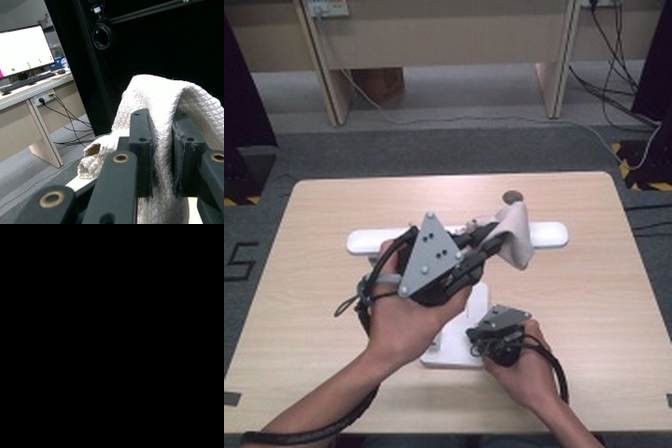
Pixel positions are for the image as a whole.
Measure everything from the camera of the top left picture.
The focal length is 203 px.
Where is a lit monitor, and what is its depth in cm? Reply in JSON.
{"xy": [7, 52], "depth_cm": 169.5}
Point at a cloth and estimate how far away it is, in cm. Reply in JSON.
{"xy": [163, 104], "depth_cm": 9.7}
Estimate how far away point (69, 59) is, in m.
1.437
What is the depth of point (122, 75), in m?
1.501
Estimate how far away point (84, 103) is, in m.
1.603
